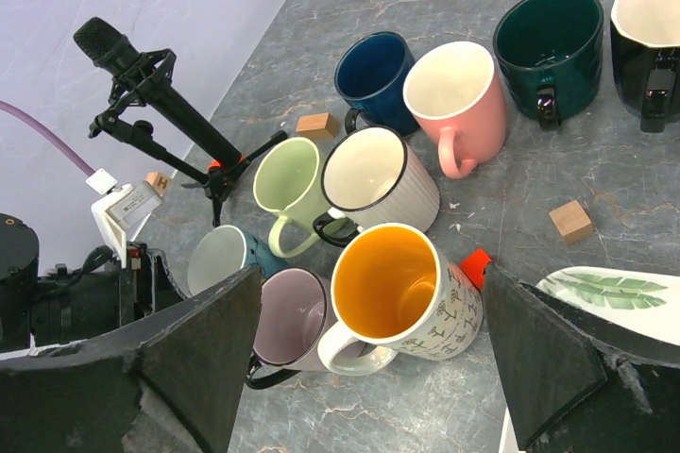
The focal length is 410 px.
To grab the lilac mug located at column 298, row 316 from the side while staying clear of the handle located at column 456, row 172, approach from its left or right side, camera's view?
left
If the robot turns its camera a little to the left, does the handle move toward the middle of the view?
no
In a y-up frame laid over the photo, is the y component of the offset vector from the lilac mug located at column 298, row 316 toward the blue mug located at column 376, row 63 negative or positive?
positive
